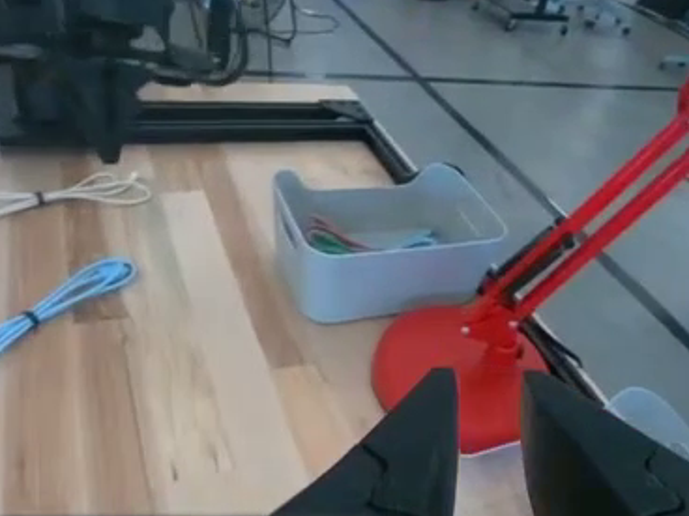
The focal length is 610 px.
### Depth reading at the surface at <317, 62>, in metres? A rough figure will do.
About 3.7 meters

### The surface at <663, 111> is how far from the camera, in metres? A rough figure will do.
About 4.1 meters

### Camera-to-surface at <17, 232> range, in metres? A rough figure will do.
About 0.6 meters

